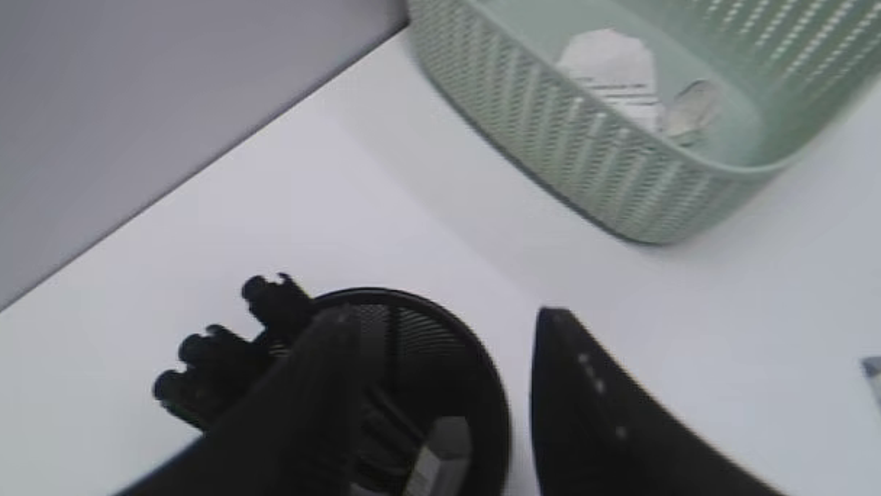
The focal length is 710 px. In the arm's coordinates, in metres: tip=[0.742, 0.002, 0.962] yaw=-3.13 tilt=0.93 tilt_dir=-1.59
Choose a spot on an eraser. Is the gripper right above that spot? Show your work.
Eraser: at (431, 485)
Where the gripper would land: (428, 470)
Error right in the picture ≈ 0.001 m
Error up in the picture ≈ -0.003 m
Picture right, in the arm's axes = (cos(yaw), sin(yaw)) = (cos(-3.13), sin(-3.13)) = (-1.000, -0.012)
Picture up, in the arm's axes = (-sin(yaw), cos(yaw)) = (0.012, -1.000)
Move = error right * picture right + error up * picture up = 0.001 * (-1.000, -0.012) + (-0.003) * (0.012, -1.000) = (-0.001, 0.003) m
New position = tip + move = (0.742, 0.002) + (-0.001, 0.003) = (0.741, 0.005) m
Distance to move = sqrt((-0.001)^2 + 0.003^2) = 0.003 m
Lined up (within 0.02 m)? 0.003 < 0.02, so yes
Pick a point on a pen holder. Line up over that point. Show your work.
Pen holder: at (467, 354)
Where the gripper would land: (428, 470)
Error right in the picture ≈ 0.011 m
Error up in the picture ≈ 0.032 m
Picture right, in the arm's axes = (cos(yaw), sin(yaw)) = (cos(-3.13), sin(-3.13)) = (-1.000, -0.012)
Picture up, in the arm's axes = (-sin(yaw), cos(yaw)) = (0.012, -1.000)
Move = error right * picture right + error up * picture up = 0.011 * (-1.000, -0.012) + 0.032 * (0.012, -1.000) = (-0.011, -0.032) m
New position = tip + move = (0.742, 0.002) + (-0.011, -0.032) = (0.731, -0.030) m
Distance to move = sqrt((-0.011)^2 + (-0.032)^2) = 0.034 m
Lined up before the move (within 0.02 m)? 0.034 >= 0.02, so no
